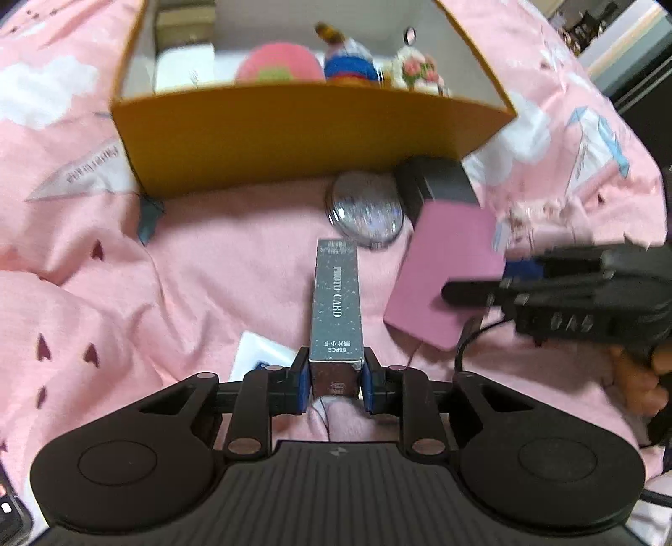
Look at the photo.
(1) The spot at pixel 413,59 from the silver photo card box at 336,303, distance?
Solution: 25.2 cm
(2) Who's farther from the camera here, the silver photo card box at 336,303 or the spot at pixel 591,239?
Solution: The spot at pixel 591,239
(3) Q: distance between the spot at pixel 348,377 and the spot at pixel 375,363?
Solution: 1.7 cm
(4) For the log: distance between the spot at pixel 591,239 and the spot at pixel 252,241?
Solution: 27.7 cm
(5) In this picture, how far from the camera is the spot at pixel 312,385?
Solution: 13.6 cm
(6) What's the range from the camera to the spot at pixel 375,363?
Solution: 12.3 cm
